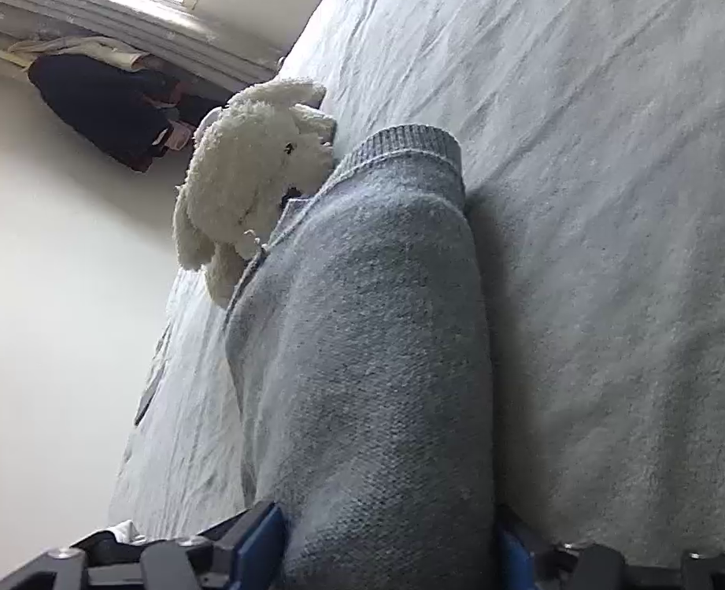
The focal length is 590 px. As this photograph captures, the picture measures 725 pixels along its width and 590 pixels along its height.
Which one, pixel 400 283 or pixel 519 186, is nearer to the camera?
pixel 400 283

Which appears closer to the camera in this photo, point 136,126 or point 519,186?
point 519,186

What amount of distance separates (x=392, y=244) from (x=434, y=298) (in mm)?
22

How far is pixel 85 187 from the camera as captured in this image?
7.714 ft

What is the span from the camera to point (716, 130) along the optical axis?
13.2cm

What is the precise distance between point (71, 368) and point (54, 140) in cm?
115.8

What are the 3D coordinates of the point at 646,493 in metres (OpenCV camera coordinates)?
(0.062, 0.042, 0.111)

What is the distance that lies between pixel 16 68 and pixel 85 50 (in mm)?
462

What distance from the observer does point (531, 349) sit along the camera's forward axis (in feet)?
0.549

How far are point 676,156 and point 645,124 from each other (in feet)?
0.071

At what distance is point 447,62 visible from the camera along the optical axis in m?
0.369

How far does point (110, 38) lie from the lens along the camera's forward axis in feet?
7.545

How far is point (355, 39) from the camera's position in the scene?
0.707 meters

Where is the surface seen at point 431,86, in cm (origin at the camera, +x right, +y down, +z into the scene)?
(4.5, -14.1, 37.5)

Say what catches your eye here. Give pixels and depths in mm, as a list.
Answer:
- plush dog (248, 192): 481 mm

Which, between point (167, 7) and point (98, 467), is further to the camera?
point (167, 7)

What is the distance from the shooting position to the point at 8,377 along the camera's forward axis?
5.731 ft

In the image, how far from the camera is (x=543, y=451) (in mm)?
147
